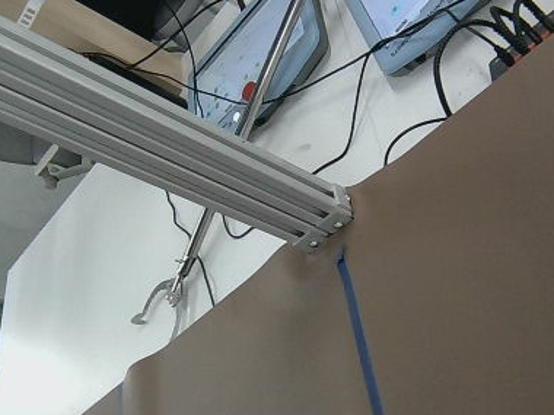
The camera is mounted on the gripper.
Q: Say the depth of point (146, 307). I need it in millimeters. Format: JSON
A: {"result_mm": 1072}
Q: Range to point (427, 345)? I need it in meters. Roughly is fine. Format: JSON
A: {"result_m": 0.50}
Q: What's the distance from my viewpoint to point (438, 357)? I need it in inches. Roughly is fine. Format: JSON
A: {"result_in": 19}
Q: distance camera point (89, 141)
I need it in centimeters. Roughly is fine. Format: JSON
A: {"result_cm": 50}
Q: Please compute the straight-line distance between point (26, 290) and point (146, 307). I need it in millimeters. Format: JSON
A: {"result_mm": 639}
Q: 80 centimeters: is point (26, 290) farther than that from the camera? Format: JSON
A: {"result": true}
